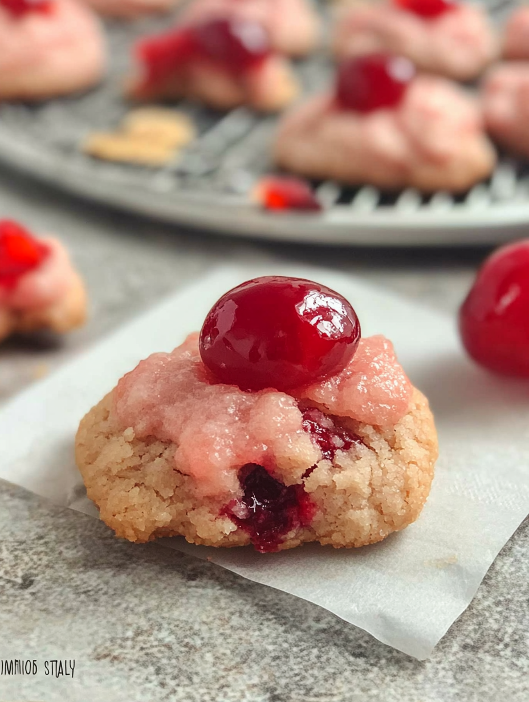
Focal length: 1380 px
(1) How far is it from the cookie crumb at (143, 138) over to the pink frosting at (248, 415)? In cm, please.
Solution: It comes to 14.8 cm.
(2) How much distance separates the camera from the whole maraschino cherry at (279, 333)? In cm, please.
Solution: Somewhere near 17.9 cm.
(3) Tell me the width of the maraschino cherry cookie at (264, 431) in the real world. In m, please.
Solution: About 0.046 m, judging by the image.
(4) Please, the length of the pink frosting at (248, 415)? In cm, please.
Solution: 3.8 cm end to end.
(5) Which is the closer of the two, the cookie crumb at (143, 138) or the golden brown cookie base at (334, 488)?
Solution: The golden brown cookie base, it seems.
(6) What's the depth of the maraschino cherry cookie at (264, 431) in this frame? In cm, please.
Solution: About 17.6 cm from the camera.
